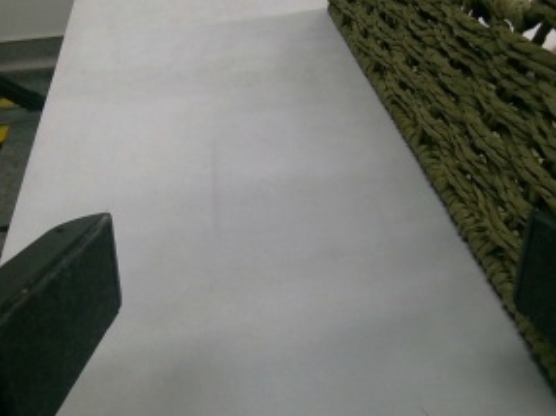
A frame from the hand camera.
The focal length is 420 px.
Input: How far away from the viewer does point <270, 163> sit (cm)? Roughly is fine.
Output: approximately 18 cm
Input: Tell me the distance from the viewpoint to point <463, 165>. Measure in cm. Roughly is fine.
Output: approximately 15 cm
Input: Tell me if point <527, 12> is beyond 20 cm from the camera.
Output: nope
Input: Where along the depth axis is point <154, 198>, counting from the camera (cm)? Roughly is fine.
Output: approximately 16 cm
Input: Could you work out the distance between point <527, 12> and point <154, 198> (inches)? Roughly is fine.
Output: approximately 5 in
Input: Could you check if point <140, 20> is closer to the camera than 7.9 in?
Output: nope
